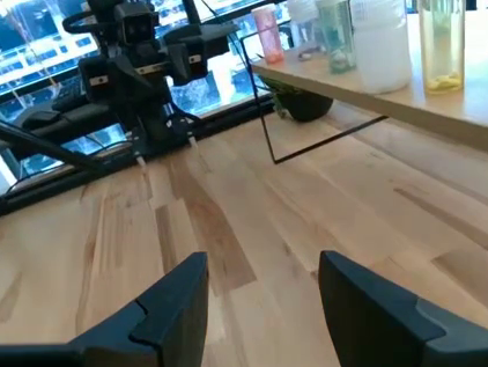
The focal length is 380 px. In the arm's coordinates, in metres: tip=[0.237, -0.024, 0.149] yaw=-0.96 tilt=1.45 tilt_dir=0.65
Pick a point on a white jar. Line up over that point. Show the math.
White jar: at (382, 39)
Going straight down, the gripper lands: below the image
Gap right in the image: about 0.094 m
Gap up in the image: about 0.172 m
Image right, in the arm's axes = (cos(yaw), sin(yaw)) = (cos(-0.96), sin(-0.96)) = (0.574, -0.819)
Image up, in the arm's axes = (-sin(yaw), cos(yaw)) = (0.819, 0.574)
Move = gap right * image right + gap up * image up = 0.094 * (0.574, -0.819) + 0.172 * (0.819, 0.574) = (0.195, 0.022) m
Target = tip + move = (0.237, -0.024) + (0.195, 0.022) = (0.432, -0.002) m
Length of the move = sqrt(0.195^2 + 0.022^2) = 0.196 m
Lined up already (within 0.02 m)? 0.196 >= 0.02, so no
